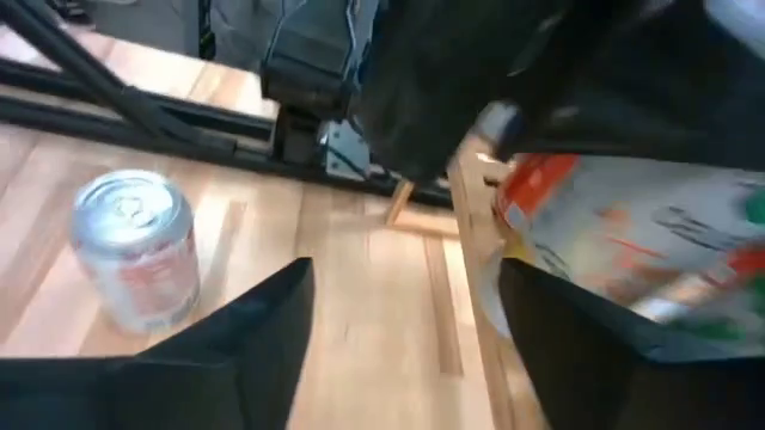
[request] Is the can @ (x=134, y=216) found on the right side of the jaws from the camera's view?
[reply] no
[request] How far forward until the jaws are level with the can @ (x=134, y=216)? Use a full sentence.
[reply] Projected onto the approach axis, the distance from the fingertips to the can @ (x=134, y=216) comes to 10.7cm.
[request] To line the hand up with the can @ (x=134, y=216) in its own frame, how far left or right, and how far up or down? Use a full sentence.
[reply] The sideways and vertical offset from the gripper's axis to the can @ (x=134, y=216) is 15.0cm to the left and 2.4cm down.
